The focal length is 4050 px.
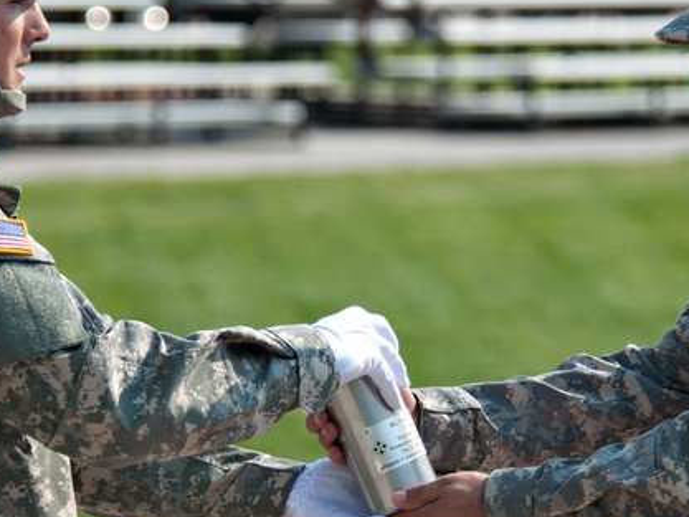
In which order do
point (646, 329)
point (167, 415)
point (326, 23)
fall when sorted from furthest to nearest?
point (326, 23) > point (646, 329) > point (167, 415)

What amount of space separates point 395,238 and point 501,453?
1737cm

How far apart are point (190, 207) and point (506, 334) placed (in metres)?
4.94

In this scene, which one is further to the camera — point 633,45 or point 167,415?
point 633,45

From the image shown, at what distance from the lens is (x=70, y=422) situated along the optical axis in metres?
6.10

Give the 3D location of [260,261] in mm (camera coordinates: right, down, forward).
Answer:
(-501, 20, 24131)

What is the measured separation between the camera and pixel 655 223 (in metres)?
27.1

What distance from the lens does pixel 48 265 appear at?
622cm

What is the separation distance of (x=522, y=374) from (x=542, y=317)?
213 centimetres

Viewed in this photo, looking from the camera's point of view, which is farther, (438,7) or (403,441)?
(438,7)

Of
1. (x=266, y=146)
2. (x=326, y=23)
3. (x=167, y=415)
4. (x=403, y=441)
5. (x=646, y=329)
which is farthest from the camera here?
(x=326, y=23)

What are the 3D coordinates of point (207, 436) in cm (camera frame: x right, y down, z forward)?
(-22, 28, 637)

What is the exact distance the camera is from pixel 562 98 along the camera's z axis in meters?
35.3

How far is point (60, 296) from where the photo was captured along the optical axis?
20.2 feet

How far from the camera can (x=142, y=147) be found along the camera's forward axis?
31548mm

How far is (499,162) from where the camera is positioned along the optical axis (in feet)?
99.1

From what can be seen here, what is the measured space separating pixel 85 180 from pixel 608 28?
39.3 feet

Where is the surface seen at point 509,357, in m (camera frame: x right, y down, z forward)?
(0.87, 0.52, 21.26)

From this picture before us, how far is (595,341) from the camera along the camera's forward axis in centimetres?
2217

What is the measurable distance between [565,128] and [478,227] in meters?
9.20

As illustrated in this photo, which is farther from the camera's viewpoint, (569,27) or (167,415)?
(569,27)

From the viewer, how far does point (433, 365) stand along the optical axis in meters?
20.7

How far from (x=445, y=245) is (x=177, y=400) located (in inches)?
760
